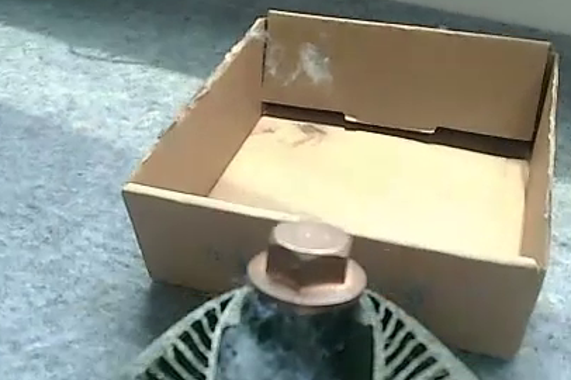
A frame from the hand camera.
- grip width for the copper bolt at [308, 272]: 18 mm
